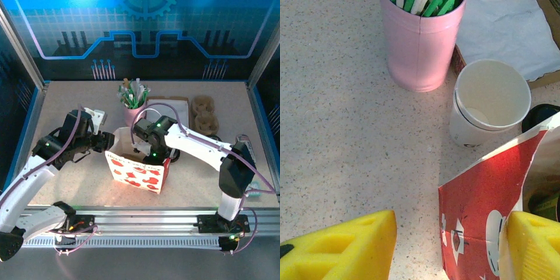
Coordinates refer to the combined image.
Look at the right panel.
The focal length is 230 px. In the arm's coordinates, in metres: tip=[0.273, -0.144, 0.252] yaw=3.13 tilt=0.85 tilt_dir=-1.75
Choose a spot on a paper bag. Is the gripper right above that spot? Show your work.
Paper bag: at (483, 210)
Spot straight below the gripper: (419, 223)
Gap right in the image ~ 0.023 m
Gap up in the image ~ 0.006 m
Image right, in the arm's axes = (cos(yaw), sin(yaw)) = (cos(3.13), sin(3.13)) = (-1.000, 0.012)
Image up, in the arm's axes = (-sin(yaw), cos(yaw)) = (-0.012, -1.000)
Move = gap right * image right + gap up * image up = 0.023 * (-1.000, 0.012) + 0.006 * (-0.012, -1.000) = (-0.023, -0.006) m
Goal = tip + move = (0.273, -0.144) + (-0.023, -0.006) = (0.250, -0.150) m
Distance to move = sqrt((-0.023)**2 + (-0.006)**2) = 0.024 m
Lined up (within 0.02 m)? 0.024 >= 0.02, so no
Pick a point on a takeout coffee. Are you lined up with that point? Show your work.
Takeout coffee: at (492, 102)
Spot straight below the gripper: (419, 223)
Gap right in the image ~ 0.090 m
Gap up in the image ~ 0.163 m
Image right, in the arm's axes = (cos(yaw), sin(yaw)) = (cos(3.13), sin(3.13)) = (-1.000, 0.012)
Image up, in the arm's axes = (-sin(yaw), cos(yaw)) = (-0.012, -1.000)
Move = gap right * image right + gap up * image up = 0.090 * (-1.000, 0.012) + 0.163 * (-0.012, -1.000) = (-0.092, -0.162) m
Goal = tip + move = (0.273, -0.144) + (-0.092, -0.162) = (0.181, -0.306) m
Distance to move = sqrt((-0.092)**2 + (-0.162)**2) = 0.186 m
Lined up (within 0.02 m)? 0.186 >= 0.02, so no
